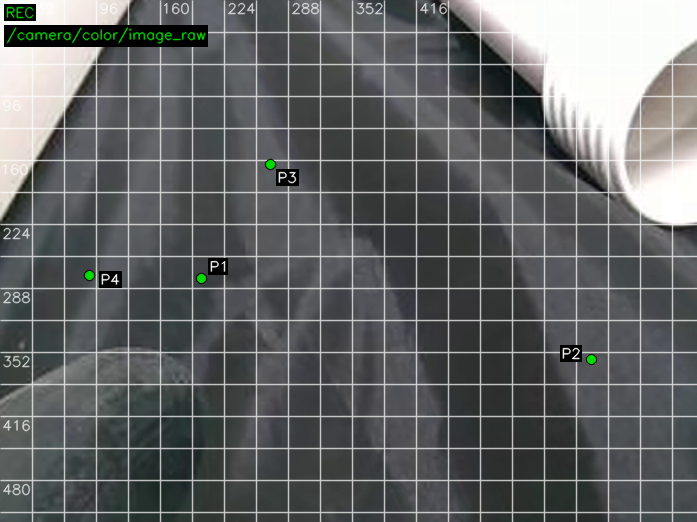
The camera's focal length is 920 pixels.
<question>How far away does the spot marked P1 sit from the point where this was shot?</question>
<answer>0.185 m or so.</answer>
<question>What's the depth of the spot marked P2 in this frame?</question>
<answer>Roughly 0.146 m.</answer>
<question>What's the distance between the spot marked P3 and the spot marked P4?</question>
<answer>About 0.053 m, straight-line.</answer>
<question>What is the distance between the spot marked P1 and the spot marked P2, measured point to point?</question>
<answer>roughly 0.080 m</answer>
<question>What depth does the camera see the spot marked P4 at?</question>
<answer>0.186 m or so.</answer>
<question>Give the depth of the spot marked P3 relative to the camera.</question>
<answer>I'd estimate 0.219 m.</answer>
